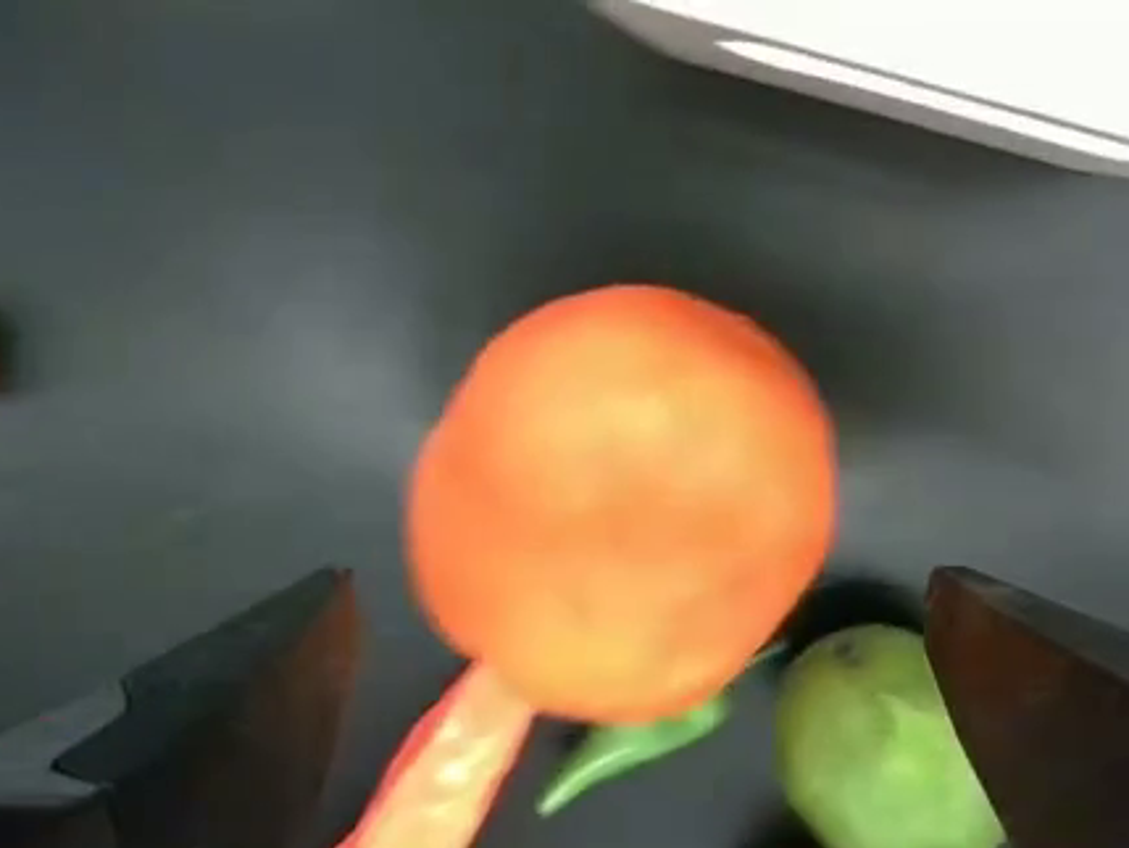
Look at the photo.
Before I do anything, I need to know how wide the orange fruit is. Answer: Around 6.4 cm across.
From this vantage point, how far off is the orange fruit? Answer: Its depth is about 12.7 cm.
